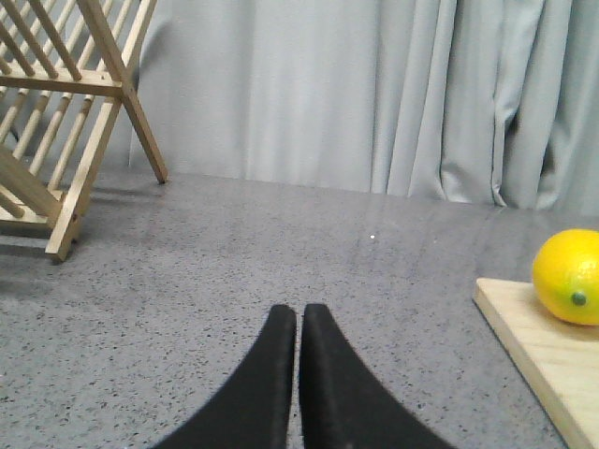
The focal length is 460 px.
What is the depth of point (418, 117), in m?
0.674
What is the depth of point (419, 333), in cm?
33.6
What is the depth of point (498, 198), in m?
0.706
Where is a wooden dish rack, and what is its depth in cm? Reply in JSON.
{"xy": [61, 112], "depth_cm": 46.7}
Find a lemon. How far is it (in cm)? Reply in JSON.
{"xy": [569, 277], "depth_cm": 30.7}
